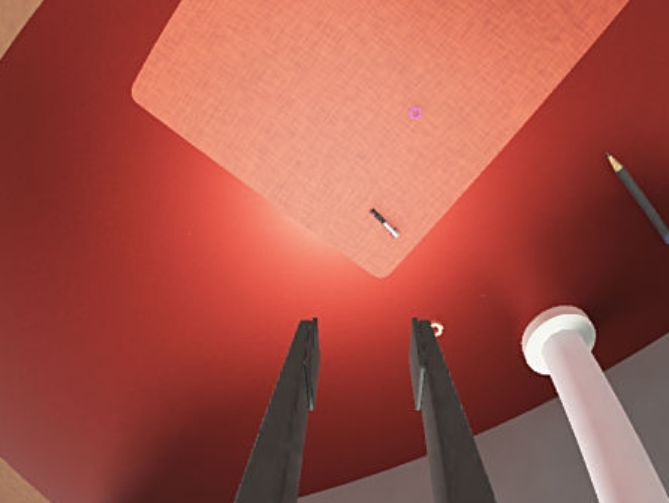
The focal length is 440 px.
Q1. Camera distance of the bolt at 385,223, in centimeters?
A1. 43.2 cm.

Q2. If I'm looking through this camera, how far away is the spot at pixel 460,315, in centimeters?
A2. 47.7 cm.

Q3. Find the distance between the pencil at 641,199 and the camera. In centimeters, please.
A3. 38.5 cm.

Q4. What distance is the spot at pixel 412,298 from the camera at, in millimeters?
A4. 475 mm.

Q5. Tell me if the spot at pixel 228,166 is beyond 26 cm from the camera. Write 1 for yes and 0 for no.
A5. 1

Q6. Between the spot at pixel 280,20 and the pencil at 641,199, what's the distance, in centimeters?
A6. 40.9 cm.

